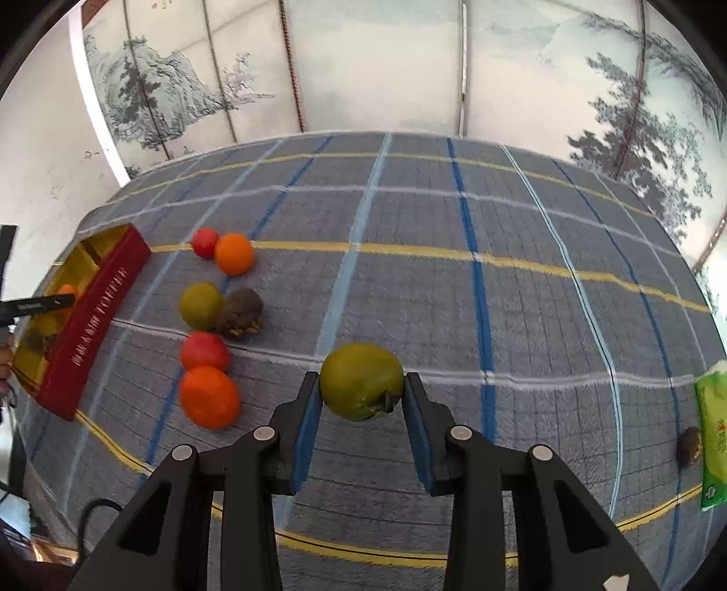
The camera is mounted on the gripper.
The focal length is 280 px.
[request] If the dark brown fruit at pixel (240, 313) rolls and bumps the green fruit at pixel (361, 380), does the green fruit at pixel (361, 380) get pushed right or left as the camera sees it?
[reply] right
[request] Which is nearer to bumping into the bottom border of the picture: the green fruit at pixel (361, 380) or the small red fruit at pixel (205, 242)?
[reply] the green fruit
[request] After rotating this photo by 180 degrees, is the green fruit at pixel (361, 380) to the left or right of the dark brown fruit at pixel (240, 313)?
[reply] left
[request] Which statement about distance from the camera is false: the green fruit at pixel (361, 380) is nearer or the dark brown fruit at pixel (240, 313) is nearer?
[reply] the dark brown fruit is nearer
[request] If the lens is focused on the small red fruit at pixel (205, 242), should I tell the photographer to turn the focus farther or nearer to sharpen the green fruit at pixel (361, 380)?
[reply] nearer
